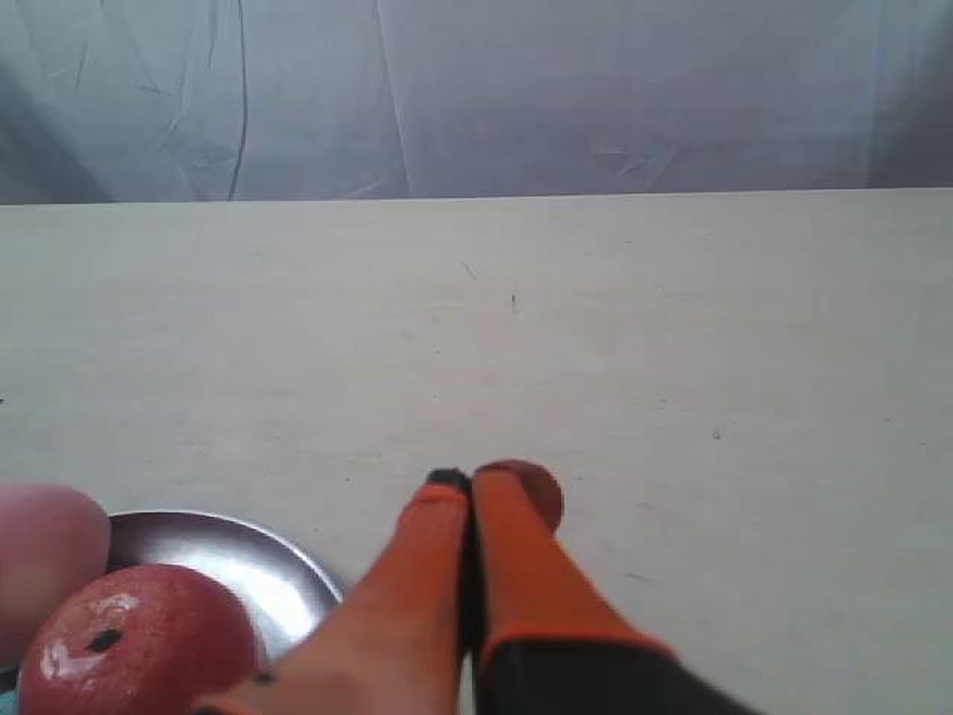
Query: Shift the hand to face the apple at <136, 648>: how much over and up or down? A rough figure will do.
Result: Move 108 millimetres to the left and 110 millimetres down.
Query: Along the tool's pointing axis, how far past the tip is the apple at <136, 648>? A rough figure will do.
Result: Roughly 89 millimetres ahead of the tips.
